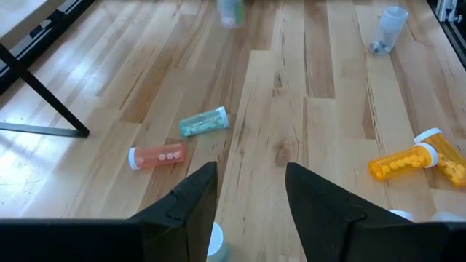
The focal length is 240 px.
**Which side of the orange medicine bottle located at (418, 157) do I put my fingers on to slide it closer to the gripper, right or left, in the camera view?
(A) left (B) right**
B

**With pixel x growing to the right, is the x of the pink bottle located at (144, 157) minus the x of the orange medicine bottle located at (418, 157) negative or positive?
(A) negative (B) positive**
A

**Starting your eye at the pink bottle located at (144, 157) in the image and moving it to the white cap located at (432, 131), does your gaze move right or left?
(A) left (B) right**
B

